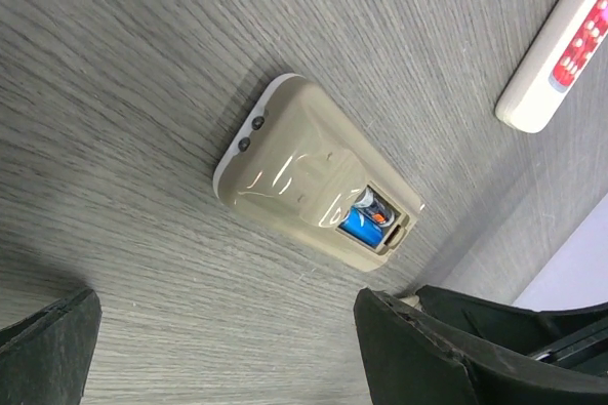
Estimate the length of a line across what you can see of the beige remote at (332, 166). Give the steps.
Real size ≈ 4.6 cm
Edges: (287, 234), (357, 130)
Size in the image = √((357 - 287)² + (234 - 130)²) = 125 px
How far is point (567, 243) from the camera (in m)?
0.672
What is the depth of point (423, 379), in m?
0.098
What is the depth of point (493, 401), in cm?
7.2
